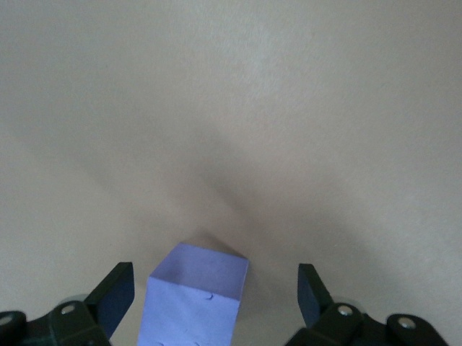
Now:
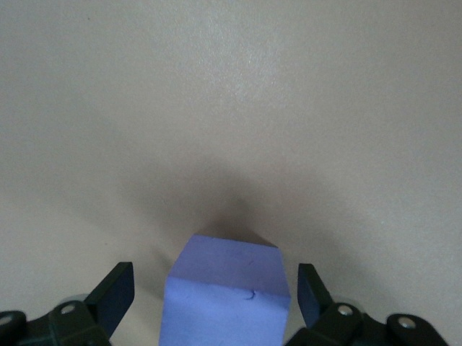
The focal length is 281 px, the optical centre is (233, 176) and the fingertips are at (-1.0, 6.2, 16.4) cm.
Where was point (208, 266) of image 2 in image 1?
[182, 270]
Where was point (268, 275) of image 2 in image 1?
[228, 281]
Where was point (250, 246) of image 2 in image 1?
[223, 256]
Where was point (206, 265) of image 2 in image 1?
[181, 269]
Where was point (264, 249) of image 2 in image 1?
[234, 259]
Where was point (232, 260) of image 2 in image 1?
[204, 267]
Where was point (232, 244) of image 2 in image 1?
[210, 253]
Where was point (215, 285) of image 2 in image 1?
[184, 286]
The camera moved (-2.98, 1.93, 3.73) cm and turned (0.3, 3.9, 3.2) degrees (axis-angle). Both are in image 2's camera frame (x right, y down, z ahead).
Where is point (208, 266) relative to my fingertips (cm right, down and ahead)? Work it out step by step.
Same point in image 1: (182, 270)
Lens distortion: small
With the camera's turn undone = (182, 270) rotated by (-0.3, -3.9, -3.2) degrees = (167, 276)
Parallax in x = 167 − 208 = -41 px
Pixels from centre = 167 − 233 = -66 px
Depth = (focal length × move right − pixels from centre × move ahead) / parallax = (281 × (-2.98) − (-66) × 3.73) / (-41) = (-837.38 − (-246.18)) / (-41) = -591.2 / (-41) = 14.4 cm
Right of the camera = (x − centre x) × depth / focal length = (208 − 233) × 14.4 / 281 = -1.3 cm
Down from the camera = (y − centre y) × depth / focal length = (266 − 176) × 14.4 / 281 = 4.6 cm
Offset = (right, down, depth) − fingertips = (-1.3, 4.6, 14.4) − (-1.0, 6.2, 16.4) = (-0.3, -1.6, -2.0) cm
Between the fingers? maybe
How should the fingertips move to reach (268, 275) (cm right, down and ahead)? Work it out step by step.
Same point in image 1: (228, 281)
Lens distortion: small
With the camera's turn undone = (228, 281) rotated by (-0.3, -3.9, -3.2) degrees = (215, 284)
Parallax in x = 215 − 268 = -53 px
Pixels from centre = 215 − 233 = -18 px
Depth = (focal length × move right − pixels from centre × move ahead) / parallax = (281 × (-2.98) − (-18) × 3.73) / (-53) = (-837.38 − (-67.14)) / (-53) = -770.24 / (-53) = 14.5 cm
Right of the camera = (x − centre x) × depth / focal length = (268 − 233) × 14.5 / 281 = 1.8 cm
Down from the camera = (y − centre y) × depth / focal length = (275 − 176) × 14.5 / 281 = 5.1 cm
Offset = (right, down, depth) − fingertips = (1.8, 5.1, 14.5) − (-1.0, 6.2, 16.4) = (2.8, -1.1, -1.9) cm
Between the fingers? maybe
